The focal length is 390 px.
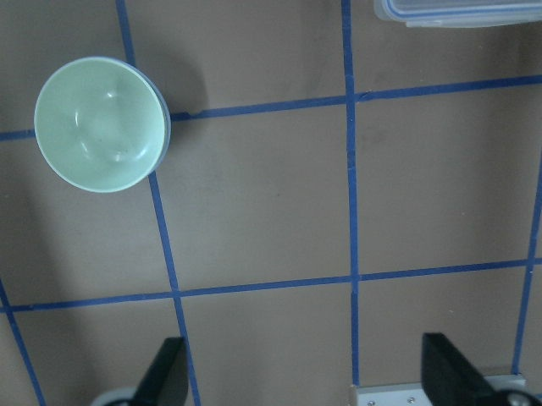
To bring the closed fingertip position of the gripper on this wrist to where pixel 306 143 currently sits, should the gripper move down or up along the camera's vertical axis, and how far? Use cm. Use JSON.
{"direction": "up", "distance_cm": 12.9}

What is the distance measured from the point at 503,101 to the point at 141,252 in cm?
48.6

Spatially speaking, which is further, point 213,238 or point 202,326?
point 202,326

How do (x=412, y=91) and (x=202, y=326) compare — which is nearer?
(x=412, y=91)

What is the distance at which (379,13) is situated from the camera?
42.2cm

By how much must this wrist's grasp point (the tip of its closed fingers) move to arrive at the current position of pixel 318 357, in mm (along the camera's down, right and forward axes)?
(171, 51, 415)

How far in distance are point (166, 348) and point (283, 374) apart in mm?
498

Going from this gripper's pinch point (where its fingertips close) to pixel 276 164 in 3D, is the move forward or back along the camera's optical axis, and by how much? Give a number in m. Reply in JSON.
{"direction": "forward", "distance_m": 0.322}

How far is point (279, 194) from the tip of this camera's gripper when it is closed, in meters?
0.341

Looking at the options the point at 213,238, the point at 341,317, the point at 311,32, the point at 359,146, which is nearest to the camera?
the point at 311,32

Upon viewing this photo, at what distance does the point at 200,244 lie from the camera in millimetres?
515

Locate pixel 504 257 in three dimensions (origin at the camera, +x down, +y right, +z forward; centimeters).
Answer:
(7.7, 30.7, 52.5)

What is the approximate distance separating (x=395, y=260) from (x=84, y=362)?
473mm

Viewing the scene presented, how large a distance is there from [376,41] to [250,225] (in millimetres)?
266

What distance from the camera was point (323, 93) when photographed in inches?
17.89

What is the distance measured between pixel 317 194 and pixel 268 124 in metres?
0.107

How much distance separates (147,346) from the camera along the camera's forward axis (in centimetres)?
56.7

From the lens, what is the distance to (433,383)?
13.6 centimetres

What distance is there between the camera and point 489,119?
46.3cm

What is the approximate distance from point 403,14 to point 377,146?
0.517ft

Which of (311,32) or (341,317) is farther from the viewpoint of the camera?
(341,317)

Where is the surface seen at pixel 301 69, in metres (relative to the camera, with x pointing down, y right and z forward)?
(-0.149, 0.028, 0.446)

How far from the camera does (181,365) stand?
5.41 inches

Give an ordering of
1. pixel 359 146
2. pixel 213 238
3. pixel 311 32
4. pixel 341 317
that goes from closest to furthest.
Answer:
pixel 311 32
pixel 359 146
pixel 213 238
pixel 341 317

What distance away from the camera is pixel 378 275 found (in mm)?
532

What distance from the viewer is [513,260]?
527mm

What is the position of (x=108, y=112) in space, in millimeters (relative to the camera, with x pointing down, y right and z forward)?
(-101, -192, 449)
